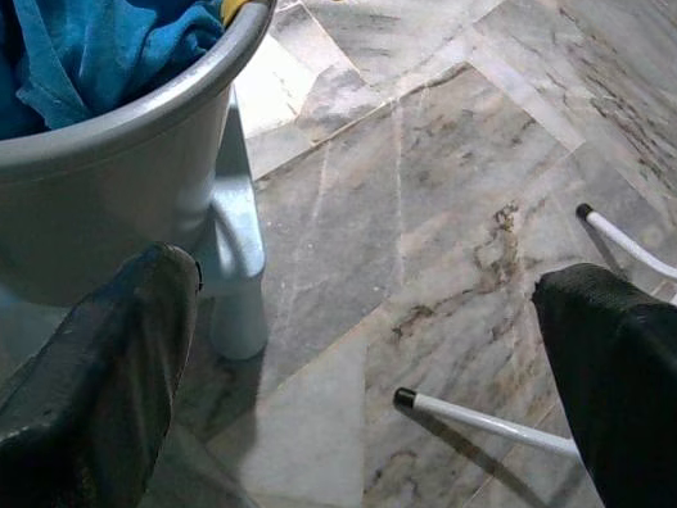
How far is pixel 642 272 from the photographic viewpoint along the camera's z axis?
104.1 cm

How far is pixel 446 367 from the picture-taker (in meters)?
0.87

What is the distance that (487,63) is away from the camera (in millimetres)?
1177

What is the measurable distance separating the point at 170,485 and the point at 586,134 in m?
1.08

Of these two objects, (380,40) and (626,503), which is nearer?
(626,503)

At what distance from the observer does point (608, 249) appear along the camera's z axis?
1.05 m

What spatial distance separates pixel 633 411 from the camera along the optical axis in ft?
0.24

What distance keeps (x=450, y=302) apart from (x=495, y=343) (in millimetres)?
104

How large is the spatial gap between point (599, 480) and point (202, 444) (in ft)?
2.42

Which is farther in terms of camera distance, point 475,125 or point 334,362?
point 475,125

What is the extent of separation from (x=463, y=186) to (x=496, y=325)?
0.28 m

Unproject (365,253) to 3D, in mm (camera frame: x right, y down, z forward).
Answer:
(47, -1, 916)

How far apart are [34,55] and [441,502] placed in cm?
79.1

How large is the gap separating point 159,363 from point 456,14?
1312 mm

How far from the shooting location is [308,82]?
103.6cm

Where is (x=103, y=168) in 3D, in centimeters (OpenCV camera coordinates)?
(-12.6, -4.6, 27.2)

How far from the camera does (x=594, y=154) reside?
3.752ft

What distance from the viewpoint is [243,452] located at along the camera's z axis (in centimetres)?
74.6

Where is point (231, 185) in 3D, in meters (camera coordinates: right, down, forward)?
(-0.122, -0.078, 0.586)

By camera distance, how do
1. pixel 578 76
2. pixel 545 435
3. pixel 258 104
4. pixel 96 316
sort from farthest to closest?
pixel 578 76 → pixel 258 104 → pixel 545 435 → pixel 96 316

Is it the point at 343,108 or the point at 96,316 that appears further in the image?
the point at 343,108

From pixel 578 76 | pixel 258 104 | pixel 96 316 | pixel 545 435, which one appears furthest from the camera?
pixel 578 76

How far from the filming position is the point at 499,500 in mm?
814
